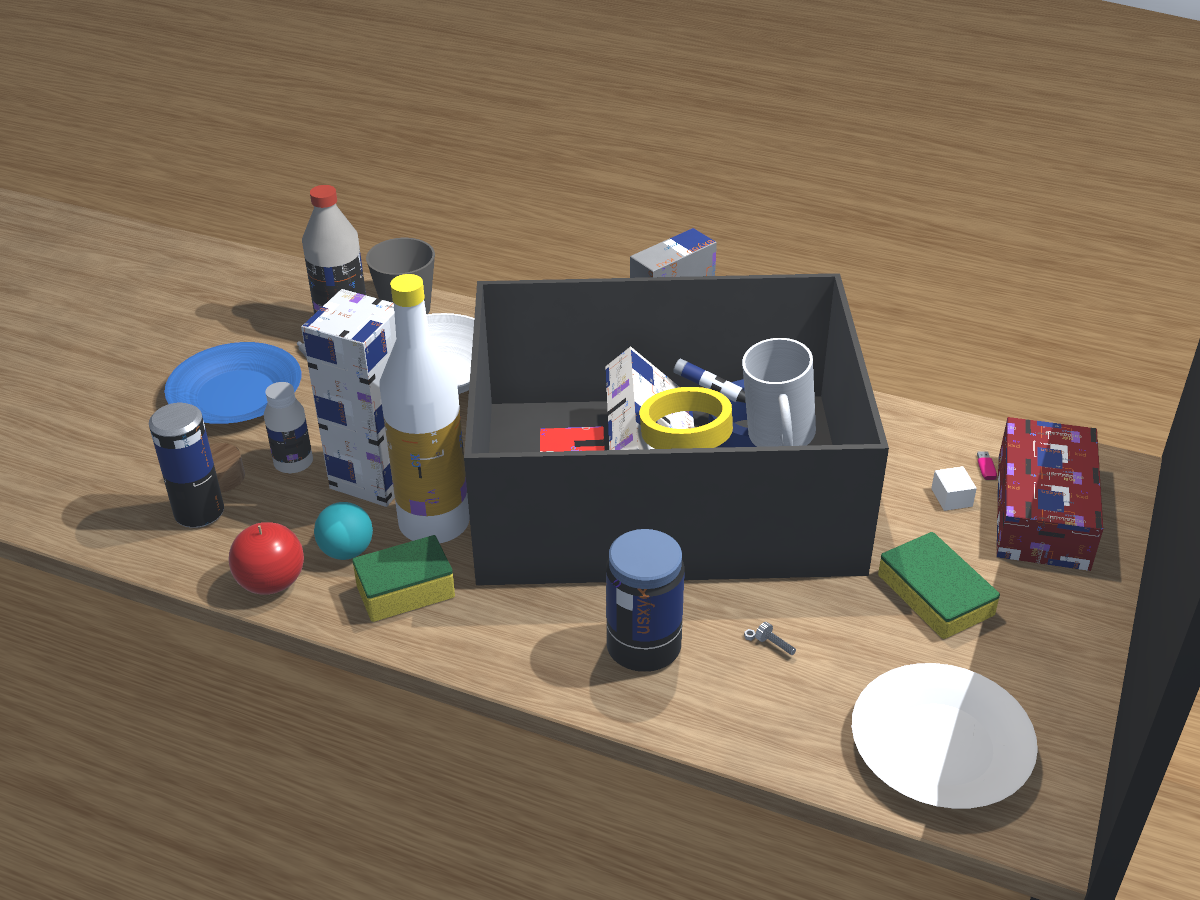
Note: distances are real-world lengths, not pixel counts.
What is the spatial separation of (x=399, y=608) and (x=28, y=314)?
753mm

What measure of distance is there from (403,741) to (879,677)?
0.984m

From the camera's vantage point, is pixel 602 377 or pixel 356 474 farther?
pixel 602 377

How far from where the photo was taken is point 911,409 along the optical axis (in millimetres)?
1655

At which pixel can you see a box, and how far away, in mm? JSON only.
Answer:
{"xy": [1049, 494], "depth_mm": 1451}

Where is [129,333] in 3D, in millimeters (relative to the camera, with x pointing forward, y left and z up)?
(1786, 592, 146)

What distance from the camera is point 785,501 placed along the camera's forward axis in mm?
1379

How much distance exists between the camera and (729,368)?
5.381 ft

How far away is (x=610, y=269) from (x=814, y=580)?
5.655 ft

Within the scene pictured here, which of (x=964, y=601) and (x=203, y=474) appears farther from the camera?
(x=203, y=474)

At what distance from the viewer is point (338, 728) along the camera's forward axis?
6.966 feet

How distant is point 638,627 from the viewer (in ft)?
4.286

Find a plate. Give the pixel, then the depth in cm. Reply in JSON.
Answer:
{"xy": [944, 735], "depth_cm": 128.6}

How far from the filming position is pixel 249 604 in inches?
56.11

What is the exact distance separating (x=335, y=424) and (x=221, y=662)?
2.888 ft

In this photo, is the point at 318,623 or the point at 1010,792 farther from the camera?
the point at 318,623

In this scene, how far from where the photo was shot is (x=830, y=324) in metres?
1.597

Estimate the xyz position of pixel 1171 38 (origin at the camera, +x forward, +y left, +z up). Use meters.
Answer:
(3.943, -1.586, 1.142)

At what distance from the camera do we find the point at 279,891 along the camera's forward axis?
1.913 m
